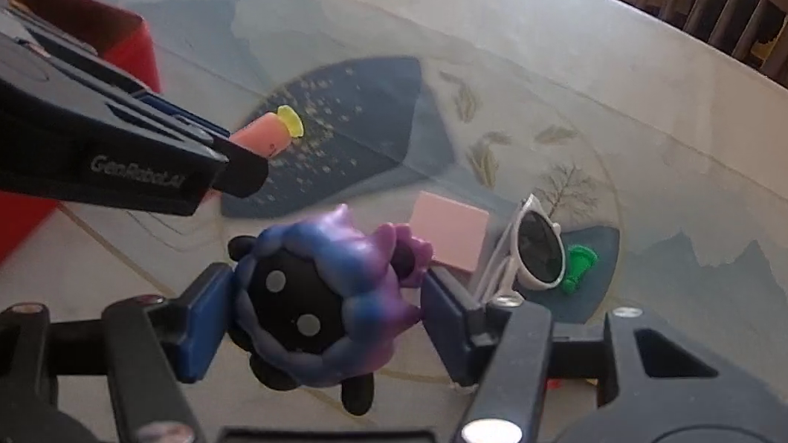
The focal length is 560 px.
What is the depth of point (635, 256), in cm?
29.0
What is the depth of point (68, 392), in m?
0.222
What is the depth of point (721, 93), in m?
0.410
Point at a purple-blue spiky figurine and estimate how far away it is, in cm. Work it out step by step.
Pixel: (323, 309)
Edges: (234, 273), (408, 328)
Apparent size = √((408 − 234)² + (328 − 273)²) = 182 px
Real size ≈ 4.6 cm
Depth = focal length × real size / apparent size = 560 × 4.6 / 182 = 14.2 cm
